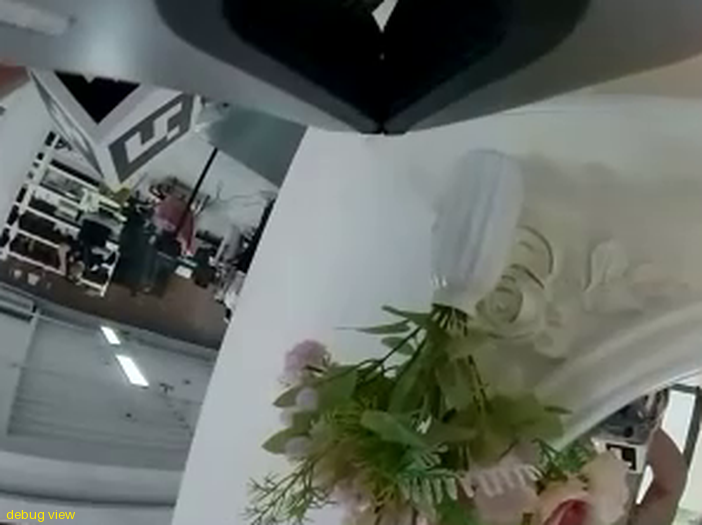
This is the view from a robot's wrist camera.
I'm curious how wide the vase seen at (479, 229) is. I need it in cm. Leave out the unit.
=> 5.9
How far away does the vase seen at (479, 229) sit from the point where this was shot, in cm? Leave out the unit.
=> 23.9
